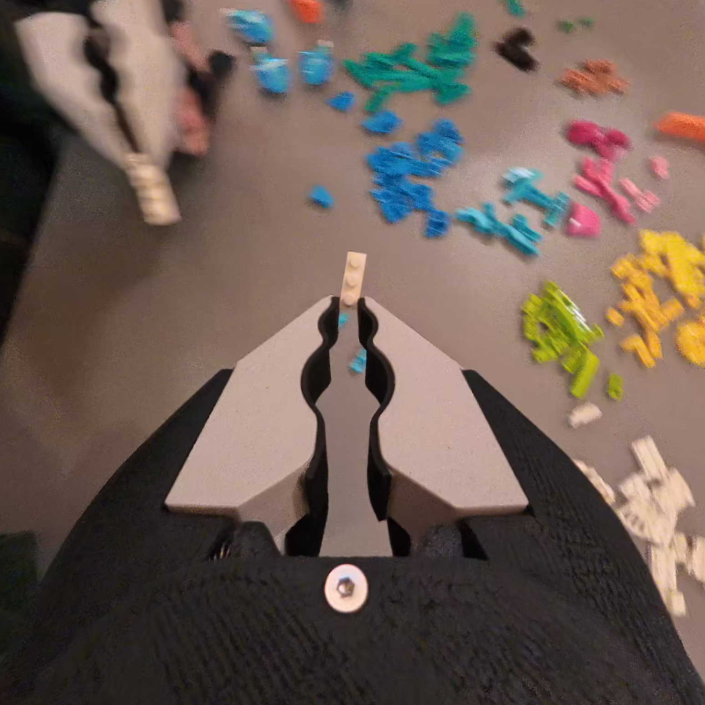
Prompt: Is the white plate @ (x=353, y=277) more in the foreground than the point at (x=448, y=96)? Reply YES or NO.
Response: YES

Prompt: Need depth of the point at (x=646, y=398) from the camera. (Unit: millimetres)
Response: Approximately 276 millimetres

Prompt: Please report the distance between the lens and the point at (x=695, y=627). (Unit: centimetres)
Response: Approximately 25.0 centimetres

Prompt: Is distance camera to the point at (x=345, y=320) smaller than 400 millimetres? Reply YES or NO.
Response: YES

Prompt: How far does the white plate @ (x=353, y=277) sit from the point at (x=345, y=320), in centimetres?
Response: Approximately 11.4 centimetres

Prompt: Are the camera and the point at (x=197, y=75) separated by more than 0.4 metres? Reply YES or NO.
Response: NO

